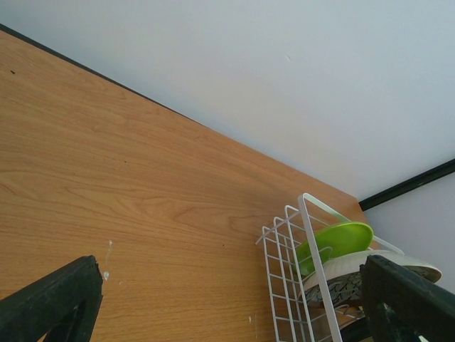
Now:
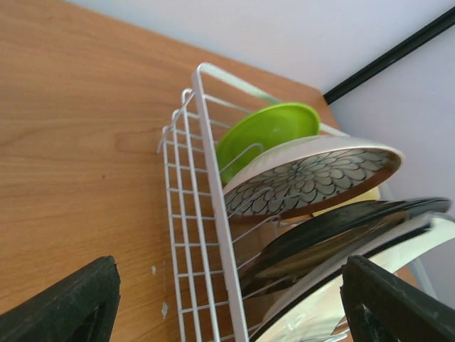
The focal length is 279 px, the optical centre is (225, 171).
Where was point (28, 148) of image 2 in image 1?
[188, 219]
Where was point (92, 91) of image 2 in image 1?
[217, 186]
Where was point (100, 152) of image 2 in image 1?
[221, 228]
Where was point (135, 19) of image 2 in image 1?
[238, 137]
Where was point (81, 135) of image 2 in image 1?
[212, 214]
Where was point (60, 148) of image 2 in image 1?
[202, 222]
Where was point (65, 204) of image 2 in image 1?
[205, 260]
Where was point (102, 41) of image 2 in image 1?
[222, 152]
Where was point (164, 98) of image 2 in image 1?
[254, 195]
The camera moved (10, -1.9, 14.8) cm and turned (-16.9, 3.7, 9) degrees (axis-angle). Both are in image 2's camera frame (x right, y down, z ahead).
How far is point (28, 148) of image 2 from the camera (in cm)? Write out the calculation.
Same point in image 1: (188, 219)
Lens distortion: small
With the camera's turn undone = (188, 219) rotated by (16.9, -3.7, -9) degrees = (171, 143)
Disparity in x = 171 - 28 = 143 px
Pixels from centre = 171 - 225 = -54 px
Depth = (focal length * move right - pixels from centre * move ahead) / disparity = (279 * 10 - (-54) * 14.8) / 143 = (2790 - (-799.2)) / 143 = 3589.2 / 143 = 25.1 cm
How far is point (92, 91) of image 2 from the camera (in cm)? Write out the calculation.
Same point in image 1: (217, 186)
Lens distortion: small
With the camera's turn undone = (217, 186) rotated by (16.9, -3.7, -9) degrees = (194, 105)
Disparity in x = 194 - 92 = 102 px
Pixels from centre = 194 - 225 = -31 px
Depth = (focal length * move right - pixels from centre * move ahead) / disparity = (279 * 10 - (-31) * 14.8) / 102 = (2790 - (-458.8)) / 102 = 3248.8 / 102 = 31.9 cm
